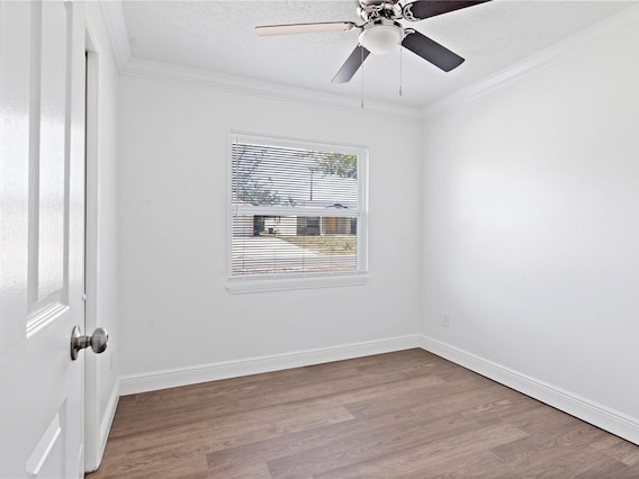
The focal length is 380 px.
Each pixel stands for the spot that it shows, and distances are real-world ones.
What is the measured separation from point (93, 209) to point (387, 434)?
2.11m

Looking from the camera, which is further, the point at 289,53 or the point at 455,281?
the point at 455,281

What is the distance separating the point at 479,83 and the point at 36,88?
11.0ft

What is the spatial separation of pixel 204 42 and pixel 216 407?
8.26ft

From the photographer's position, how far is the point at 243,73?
9.97 feet

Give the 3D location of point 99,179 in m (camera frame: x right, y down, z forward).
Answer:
(-1.19, -0.32, 2.04)

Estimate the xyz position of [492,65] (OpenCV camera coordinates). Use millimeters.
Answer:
(1329, -1338, 2890)

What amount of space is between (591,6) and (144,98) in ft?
9.77

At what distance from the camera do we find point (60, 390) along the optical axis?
0.71 metres

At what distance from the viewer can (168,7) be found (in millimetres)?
2197

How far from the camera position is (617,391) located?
2300mm

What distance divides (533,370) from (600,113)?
6.05 feet

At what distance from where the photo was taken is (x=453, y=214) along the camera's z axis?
3.57m

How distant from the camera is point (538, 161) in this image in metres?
2.78

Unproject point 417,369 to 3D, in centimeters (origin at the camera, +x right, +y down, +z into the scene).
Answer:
(88, 116, 335)

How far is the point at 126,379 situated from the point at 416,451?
211 centimetres

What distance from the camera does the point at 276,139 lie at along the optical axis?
3.34m

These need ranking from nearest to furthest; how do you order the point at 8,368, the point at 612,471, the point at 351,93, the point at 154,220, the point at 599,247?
the point at 8,368, the point at 612,471, the point at 599,247, the point at 154,220, the point at 351,93

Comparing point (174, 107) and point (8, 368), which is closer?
point (8, 368)

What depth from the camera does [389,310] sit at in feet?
12.6

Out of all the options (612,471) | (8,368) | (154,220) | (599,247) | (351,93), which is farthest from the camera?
(351,93)

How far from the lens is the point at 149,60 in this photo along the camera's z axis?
9.25 ft

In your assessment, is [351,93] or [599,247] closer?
[599,247]
